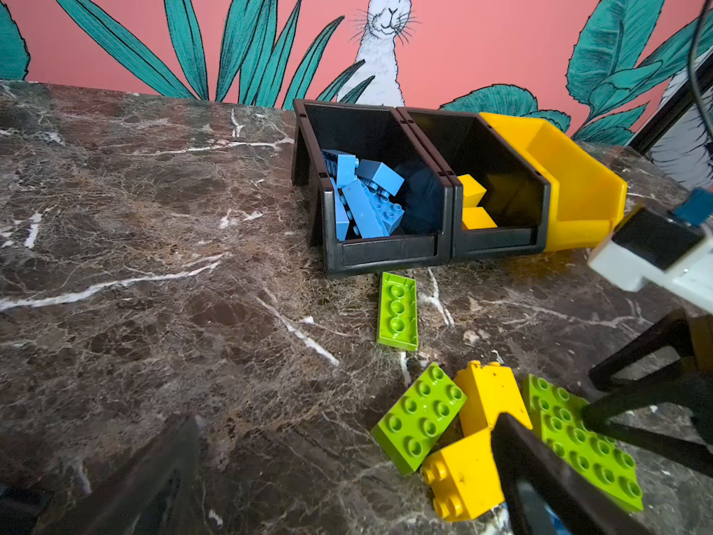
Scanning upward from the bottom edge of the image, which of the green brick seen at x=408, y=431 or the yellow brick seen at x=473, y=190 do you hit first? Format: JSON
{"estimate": "the green brick"}

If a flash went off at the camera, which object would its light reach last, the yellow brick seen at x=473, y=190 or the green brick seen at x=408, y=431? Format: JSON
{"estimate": "the yellow brick"}

